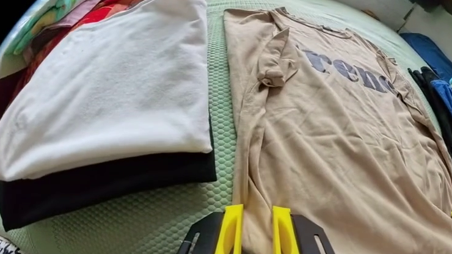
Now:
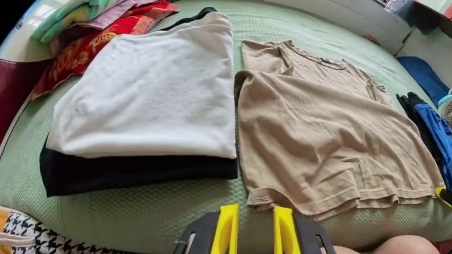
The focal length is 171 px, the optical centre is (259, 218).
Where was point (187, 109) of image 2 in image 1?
[141, 91]
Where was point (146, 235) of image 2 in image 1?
out of view
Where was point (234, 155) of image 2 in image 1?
[208, 147]
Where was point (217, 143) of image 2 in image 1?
[181, 132]
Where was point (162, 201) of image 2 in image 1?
[123, 219]
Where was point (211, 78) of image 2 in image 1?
[174, 45]
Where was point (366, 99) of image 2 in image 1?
[378, 73]
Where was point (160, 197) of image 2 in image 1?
[120, 214]
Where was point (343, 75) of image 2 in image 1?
[349, 44]
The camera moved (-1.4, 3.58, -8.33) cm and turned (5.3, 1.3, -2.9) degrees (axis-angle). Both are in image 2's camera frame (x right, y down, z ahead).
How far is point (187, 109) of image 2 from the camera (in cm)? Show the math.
Same point in image 1: (141, 91)
Lens distortion: too large to triangulate
Depth by eye ≈ 22.6 cm
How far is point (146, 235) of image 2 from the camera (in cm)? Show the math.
Same point in image 1: out of view, so can't triangulate
Depth by eye ≈ 25.6 cm
